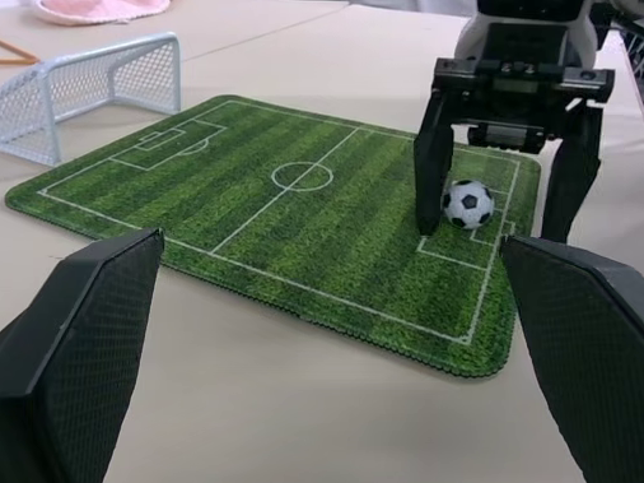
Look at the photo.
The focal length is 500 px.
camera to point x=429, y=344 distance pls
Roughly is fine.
17 cm.
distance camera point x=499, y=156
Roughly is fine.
31 cm.
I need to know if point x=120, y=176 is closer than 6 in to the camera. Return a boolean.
False
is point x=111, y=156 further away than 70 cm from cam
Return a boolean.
False
